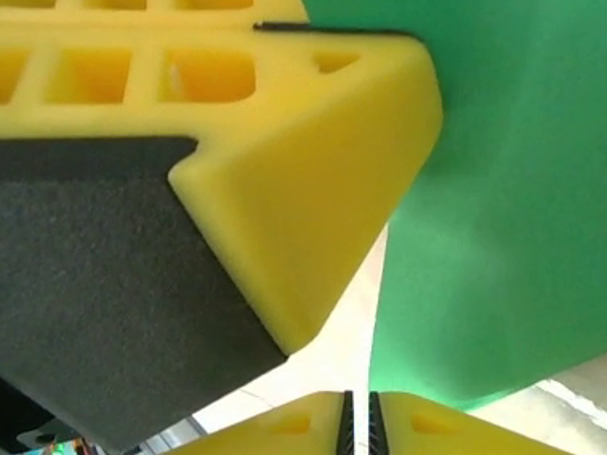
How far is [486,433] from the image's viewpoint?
74 millimetres

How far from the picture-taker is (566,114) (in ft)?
0.239

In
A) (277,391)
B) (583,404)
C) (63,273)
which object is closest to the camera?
(63,273)

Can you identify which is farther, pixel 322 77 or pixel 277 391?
pixel 277 391

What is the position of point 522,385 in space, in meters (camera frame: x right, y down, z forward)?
(0.034, 0.025, 0.097)

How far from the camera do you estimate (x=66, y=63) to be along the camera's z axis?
0.069 meters

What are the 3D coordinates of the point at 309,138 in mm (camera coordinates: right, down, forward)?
(1, -9, 65)

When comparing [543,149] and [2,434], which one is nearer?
[543,149]

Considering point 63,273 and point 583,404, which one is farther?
point 583,404

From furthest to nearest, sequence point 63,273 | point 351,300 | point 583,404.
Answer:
point 351,300 → point 583,404 → point 63,273

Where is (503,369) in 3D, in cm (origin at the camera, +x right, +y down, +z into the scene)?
(3.2, 2.2, 9.9)

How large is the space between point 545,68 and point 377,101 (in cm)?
2.1

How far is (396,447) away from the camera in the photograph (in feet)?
0.238

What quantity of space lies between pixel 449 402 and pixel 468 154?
50 mm

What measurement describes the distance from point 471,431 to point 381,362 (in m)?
0.052

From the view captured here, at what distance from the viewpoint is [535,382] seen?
95 millimetres

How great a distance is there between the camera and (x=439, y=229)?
9.8 cm

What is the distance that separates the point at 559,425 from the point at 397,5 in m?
0.067

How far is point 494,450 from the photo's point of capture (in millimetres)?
71

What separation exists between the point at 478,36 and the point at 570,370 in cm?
4.9

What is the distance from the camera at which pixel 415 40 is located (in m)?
0.077

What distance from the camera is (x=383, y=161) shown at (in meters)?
0.077

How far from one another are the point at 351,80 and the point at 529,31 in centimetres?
2.3
